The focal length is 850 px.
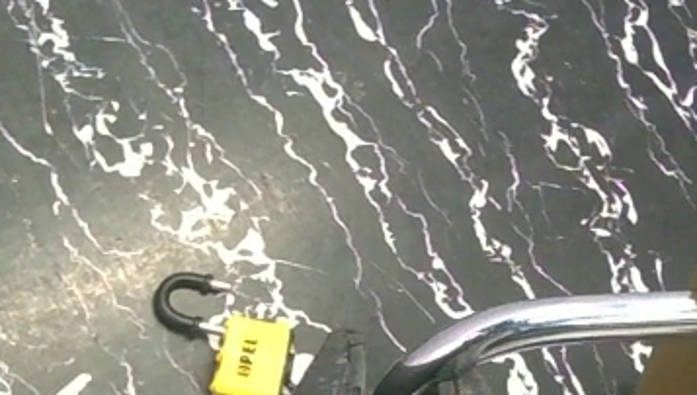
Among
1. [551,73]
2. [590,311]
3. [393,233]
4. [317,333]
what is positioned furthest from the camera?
[551,73]

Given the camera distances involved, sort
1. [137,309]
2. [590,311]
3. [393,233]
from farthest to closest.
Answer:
[393,233]
[137,309]
[590,311]

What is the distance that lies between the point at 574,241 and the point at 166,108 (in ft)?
0.957

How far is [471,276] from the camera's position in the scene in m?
0.556

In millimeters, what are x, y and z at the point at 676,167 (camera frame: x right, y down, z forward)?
(257, -24, 645)

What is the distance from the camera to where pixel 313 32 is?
0.565m

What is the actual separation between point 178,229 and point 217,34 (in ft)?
0.419

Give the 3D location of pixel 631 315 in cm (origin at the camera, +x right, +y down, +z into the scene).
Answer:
(4.3, 1.8, 12.5)

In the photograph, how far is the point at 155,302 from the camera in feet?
1.565

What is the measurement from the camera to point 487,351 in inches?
4.96

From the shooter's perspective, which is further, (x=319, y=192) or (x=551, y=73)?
(x=551, y=73)

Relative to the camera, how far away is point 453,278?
0.551 m

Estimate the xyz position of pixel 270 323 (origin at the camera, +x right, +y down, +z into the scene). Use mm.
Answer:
(-43, 71, 475)

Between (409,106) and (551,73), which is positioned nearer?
(409,106)

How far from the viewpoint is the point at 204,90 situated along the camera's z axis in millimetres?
527

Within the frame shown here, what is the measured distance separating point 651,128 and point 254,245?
33.2cm

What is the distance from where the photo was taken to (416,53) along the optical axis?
58.9 centimetres

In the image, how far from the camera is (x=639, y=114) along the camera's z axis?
0.646 metres

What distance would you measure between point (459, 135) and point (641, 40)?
19.7cm

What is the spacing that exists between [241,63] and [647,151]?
12.41 inches

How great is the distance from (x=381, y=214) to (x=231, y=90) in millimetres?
120

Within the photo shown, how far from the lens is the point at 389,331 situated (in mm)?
525

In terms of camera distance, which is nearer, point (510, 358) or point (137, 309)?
point (137, 309)
